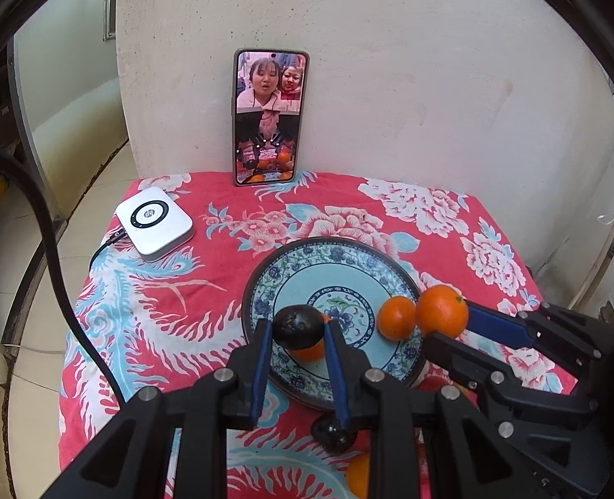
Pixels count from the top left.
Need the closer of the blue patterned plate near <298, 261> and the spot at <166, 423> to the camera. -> the spot at <166, 423>
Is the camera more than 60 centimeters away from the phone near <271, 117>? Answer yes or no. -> no
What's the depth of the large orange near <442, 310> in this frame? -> 11.8 centimeters
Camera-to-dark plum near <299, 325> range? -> 11.5 centimeters
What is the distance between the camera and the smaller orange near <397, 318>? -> 16.7 centimeters
